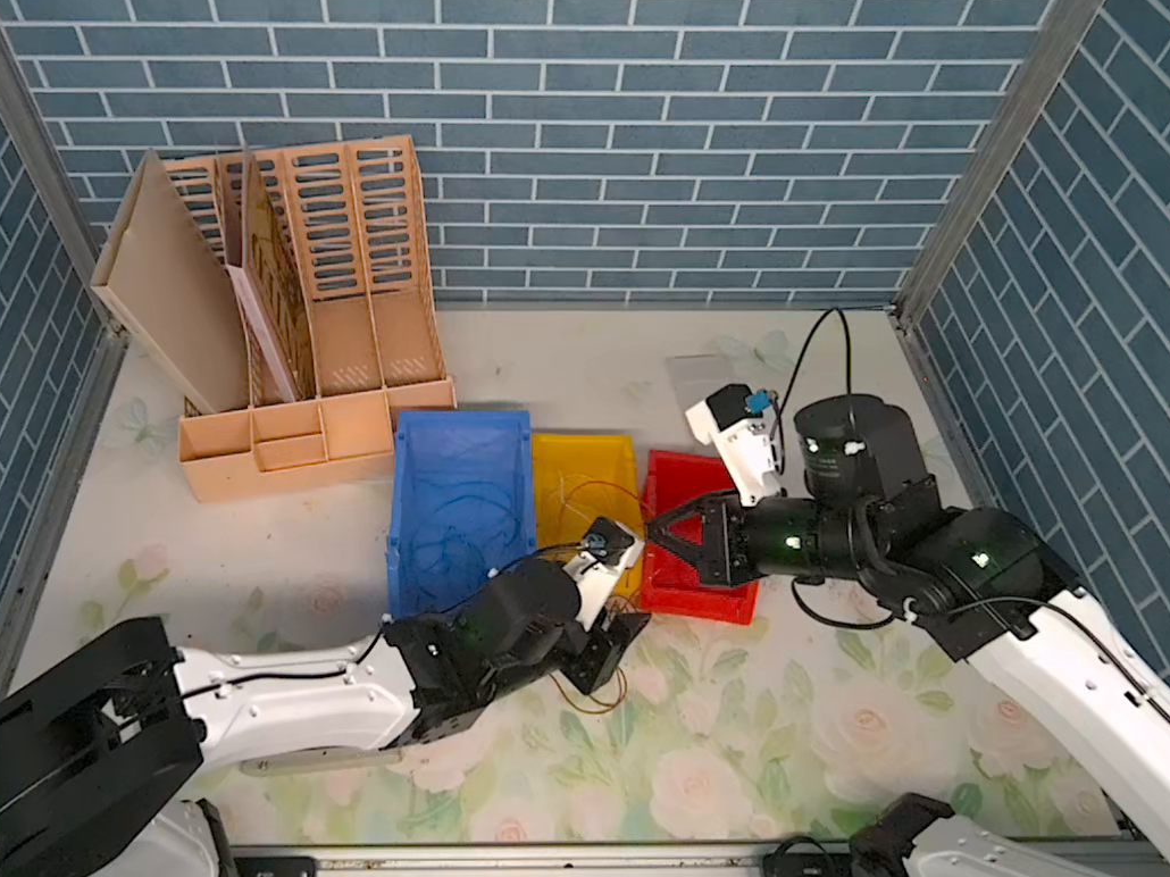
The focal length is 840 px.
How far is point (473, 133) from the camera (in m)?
1.04
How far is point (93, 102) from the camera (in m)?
1.01
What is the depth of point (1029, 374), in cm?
100.9
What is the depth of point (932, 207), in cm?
113.9
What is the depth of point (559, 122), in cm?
104.0
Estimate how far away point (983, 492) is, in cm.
109.6
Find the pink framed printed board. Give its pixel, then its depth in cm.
(262, 282), 90.4 cm
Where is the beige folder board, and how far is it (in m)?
(159, 262), 0.990 m
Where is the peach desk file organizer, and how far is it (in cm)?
(348, 227), 111.6 cm
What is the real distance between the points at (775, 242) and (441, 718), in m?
0.86
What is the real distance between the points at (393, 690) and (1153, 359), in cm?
80.0
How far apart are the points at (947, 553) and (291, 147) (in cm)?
85.4
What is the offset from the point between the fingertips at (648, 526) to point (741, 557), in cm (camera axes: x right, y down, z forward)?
5.0, 0.7, -9.1
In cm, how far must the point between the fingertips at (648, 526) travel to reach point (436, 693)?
22.6
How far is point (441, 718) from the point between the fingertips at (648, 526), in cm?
23.2
